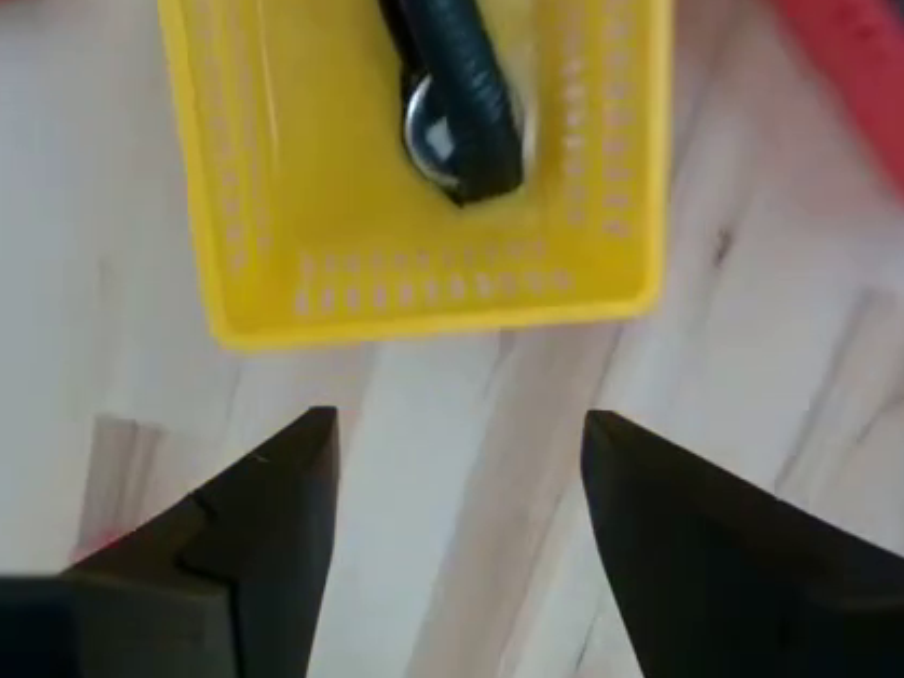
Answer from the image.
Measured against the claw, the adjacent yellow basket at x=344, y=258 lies left.
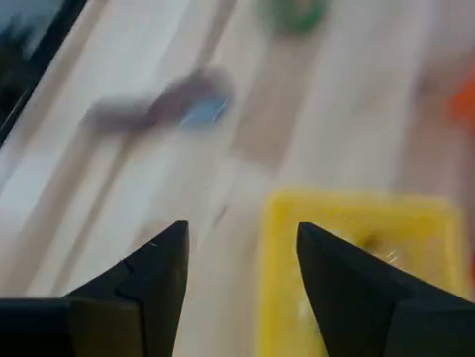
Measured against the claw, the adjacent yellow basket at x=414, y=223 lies right.
